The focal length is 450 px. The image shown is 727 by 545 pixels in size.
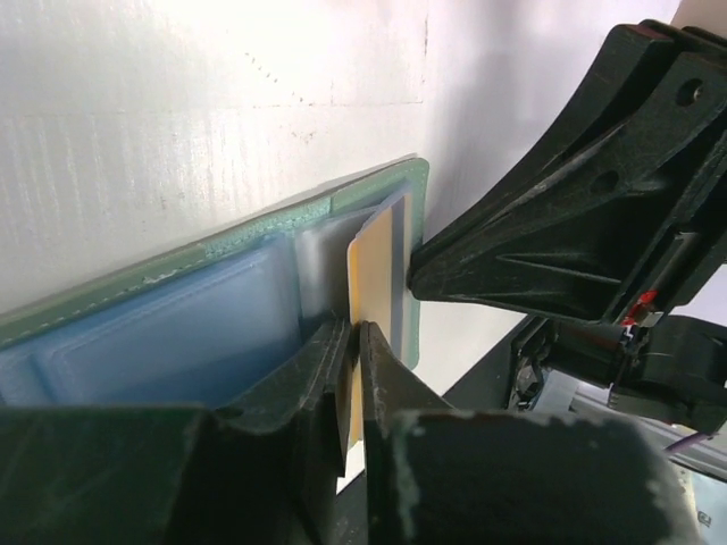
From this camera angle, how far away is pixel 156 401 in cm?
10.9

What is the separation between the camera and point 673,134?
13.0cm

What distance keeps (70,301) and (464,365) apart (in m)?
0.237

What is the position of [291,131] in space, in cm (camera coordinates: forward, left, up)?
(12.2, 1.9, 3.9)

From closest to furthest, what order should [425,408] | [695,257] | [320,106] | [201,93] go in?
[425,408], [201,93], [320,106], [695,257]

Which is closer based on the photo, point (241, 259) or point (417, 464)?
point (417, 464)

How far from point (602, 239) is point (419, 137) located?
0.078m

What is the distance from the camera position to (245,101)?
0.358 feet

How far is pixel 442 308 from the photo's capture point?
0.234 m

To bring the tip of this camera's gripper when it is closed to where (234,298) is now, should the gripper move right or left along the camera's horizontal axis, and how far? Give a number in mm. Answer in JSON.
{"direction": "left", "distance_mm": 29}

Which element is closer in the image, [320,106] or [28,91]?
[28,91]

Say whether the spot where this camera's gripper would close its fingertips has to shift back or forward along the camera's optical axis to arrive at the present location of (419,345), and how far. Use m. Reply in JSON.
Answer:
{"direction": "forward", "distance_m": 0.072}

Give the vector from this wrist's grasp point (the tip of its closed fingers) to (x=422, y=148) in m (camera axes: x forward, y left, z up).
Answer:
(0.024, -0.029, 0.064)

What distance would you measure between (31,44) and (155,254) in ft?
0.145

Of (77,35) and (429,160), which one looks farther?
(429,160)

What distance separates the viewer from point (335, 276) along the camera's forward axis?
149 mm

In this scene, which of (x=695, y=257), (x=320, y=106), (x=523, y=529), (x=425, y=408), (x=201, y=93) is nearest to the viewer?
(x=523, y=529)

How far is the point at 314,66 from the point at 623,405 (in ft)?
1.254

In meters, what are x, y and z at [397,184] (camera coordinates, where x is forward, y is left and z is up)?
(0.164, -0.014, 0.032)

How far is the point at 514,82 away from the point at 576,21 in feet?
0.293

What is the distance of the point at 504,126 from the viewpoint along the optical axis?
227 mm

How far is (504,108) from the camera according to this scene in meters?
0.222

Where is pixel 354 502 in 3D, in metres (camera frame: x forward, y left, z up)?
(0.061, 0.001, -0.032)

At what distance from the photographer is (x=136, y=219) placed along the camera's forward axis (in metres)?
0.097

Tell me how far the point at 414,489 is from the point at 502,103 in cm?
22.2

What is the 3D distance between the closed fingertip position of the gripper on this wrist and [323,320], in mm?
8

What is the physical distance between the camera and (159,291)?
0.338 ft
